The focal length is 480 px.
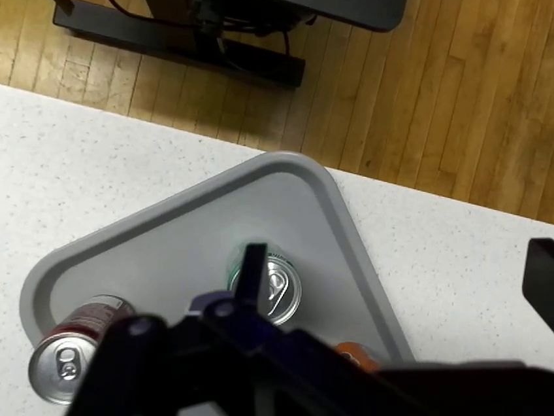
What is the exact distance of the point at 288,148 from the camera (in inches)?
52.21

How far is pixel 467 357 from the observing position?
1.627ft

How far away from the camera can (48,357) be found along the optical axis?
34.7 centimetres

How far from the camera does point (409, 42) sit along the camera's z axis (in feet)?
4.392

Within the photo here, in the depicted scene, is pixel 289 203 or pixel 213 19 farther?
pixel 213 19

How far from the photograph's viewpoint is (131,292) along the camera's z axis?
1.484ft

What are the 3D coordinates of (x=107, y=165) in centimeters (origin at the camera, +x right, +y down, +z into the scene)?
(-15.3, -3.9, 44.5)

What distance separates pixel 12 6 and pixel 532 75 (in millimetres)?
1436

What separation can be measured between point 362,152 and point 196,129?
0.463 m

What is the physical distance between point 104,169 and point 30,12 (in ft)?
3.330

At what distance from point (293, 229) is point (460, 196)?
1.070 meters

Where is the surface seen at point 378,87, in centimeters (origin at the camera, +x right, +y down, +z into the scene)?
(29.0, -34.1, 134.0)

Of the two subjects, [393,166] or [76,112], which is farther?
[393,166]

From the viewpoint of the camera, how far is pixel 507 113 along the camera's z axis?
1.388 metres

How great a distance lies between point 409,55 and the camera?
1.342 meters

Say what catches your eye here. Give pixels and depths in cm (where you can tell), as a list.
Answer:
- red can [61,368]: 34.7 cm
- orange can [357,355]
- green can [279,286]: 36.1 cm

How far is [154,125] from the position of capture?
447 millimetres

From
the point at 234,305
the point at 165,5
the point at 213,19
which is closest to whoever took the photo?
the point at 234,305
